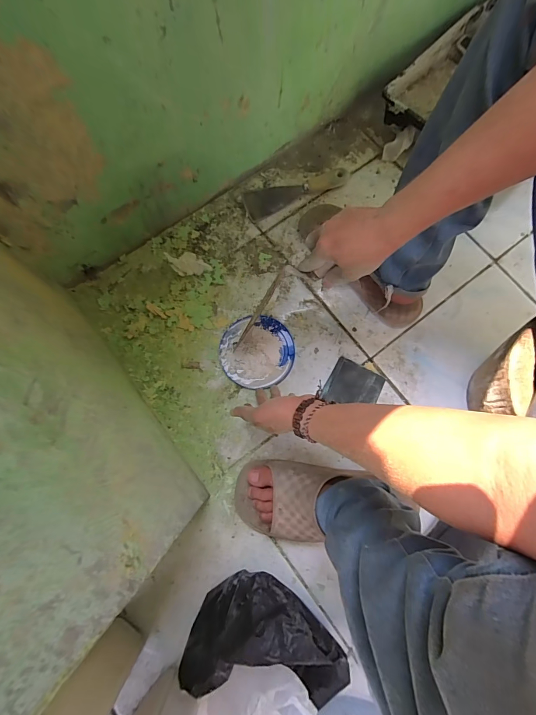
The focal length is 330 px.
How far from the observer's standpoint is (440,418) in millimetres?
251

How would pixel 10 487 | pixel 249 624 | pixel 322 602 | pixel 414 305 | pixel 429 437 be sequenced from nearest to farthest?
pixel 10 487
pixel 429 437
pixel 249 624
pixel 322 602
pixel 414 305

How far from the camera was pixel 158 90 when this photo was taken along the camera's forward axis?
406 mm

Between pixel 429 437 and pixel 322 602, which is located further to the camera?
pixel 322 602

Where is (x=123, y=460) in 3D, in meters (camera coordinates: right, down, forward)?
(-0.138, 0.098, 0.314)

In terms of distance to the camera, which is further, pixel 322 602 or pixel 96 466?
pixel 322 602

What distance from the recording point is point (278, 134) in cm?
59.9

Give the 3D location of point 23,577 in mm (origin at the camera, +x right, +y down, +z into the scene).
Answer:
(-103, 93, 139)

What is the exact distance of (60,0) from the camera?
29.6 centimetres

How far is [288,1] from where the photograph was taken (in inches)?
16.49

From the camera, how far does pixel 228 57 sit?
435 millimetres

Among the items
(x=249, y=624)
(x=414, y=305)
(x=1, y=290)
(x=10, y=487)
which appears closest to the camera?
(x=10, y=487)

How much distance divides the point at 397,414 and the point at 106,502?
0.784 ft

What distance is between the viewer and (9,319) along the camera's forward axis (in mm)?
298

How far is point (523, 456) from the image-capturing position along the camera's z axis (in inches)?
7.56

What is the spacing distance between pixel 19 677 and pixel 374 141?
820 millimetres

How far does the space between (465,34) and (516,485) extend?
0.912m

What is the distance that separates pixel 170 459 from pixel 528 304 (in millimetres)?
653

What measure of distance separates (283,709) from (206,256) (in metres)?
0.624

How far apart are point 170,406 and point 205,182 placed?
39.0 cm

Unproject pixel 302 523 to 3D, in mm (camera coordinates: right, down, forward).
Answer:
(47, 228, 452)

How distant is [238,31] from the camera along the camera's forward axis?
0.415 metres
